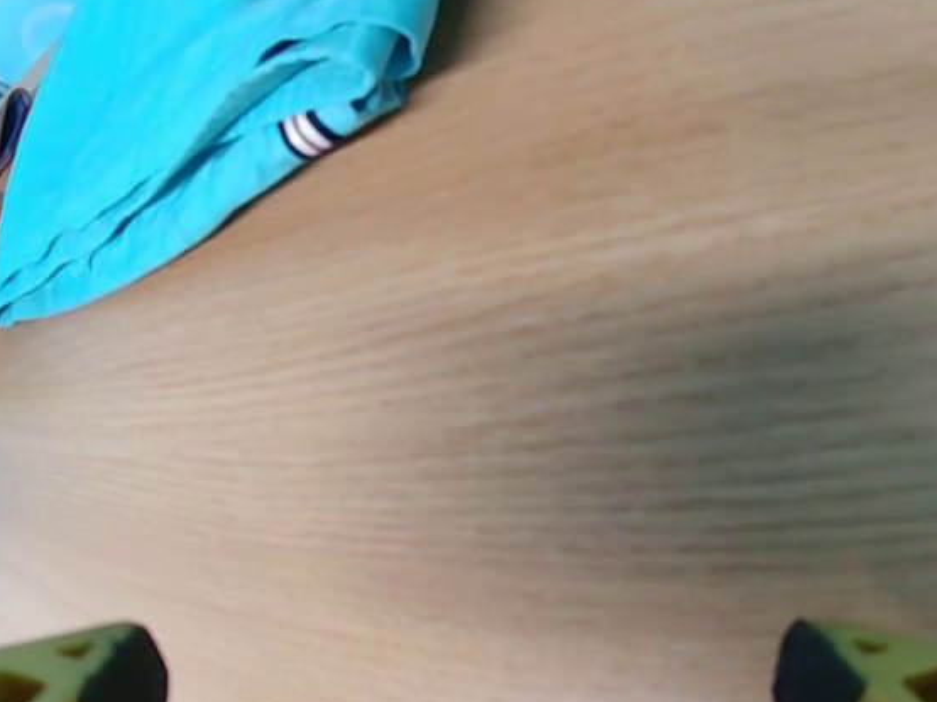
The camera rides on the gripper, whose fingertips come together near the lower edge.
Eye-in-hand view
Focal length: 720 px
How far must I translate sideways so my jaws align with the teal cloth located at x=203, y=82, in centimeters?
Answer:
10.3 cm to the left
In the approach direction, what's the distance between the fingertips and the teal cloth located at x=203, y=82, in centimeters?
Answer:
Around 19.7 cm
